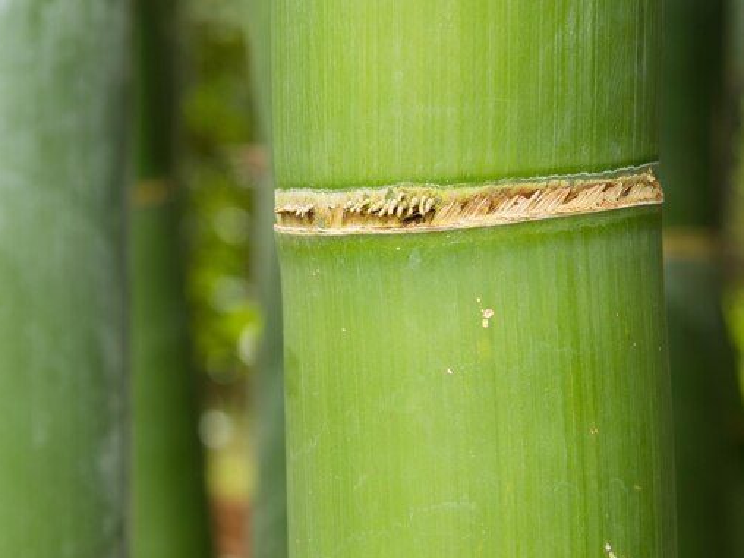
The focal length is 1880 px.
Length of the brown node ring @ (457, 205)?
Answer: That's around 11.0 centimeters.
